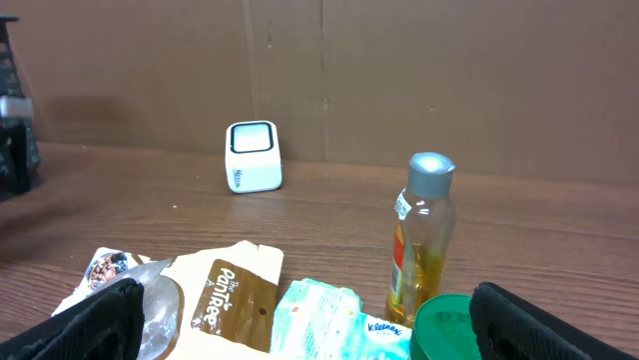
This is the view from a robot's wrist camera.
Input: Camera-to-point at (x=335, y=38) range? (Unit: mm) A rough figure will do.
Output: 553mm
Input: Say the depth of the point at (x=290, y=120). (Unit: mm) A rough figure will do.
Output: 640mm
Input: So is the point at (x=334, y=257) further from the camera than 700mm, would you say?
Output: Nope
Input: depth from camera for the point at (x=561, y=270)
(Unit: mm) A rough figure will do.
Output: 356mm
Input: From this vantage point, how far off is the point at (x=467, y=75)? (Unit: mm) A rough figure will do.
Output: 522mm
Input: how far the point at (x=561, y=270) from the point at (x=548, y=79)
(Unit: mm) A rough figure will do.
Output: 302mm
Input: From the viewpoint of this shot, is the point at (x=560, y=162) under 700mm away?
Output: Yep
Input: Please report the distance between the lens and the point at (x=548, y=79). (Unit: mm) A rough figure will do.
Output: 494mm
